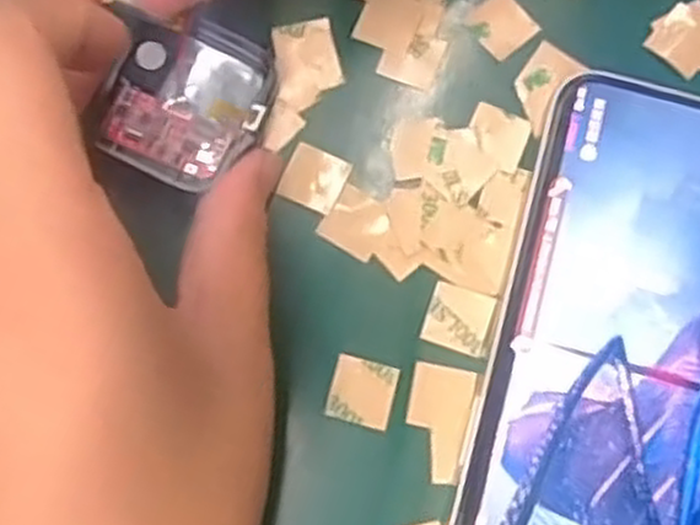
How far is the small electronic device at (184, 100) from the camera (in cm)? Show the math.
Endpoints: (104, 90), (266, 121)
Actual size ≈ 4.1 cm
Size in the image = √((266 - 104)² + (121 - 90)²) = 165 px
Focal length ≈ 890 px
Distance from the camera = focal length × actual size / size in the image = 890 × 4.1 / 165 = 22.1 cm
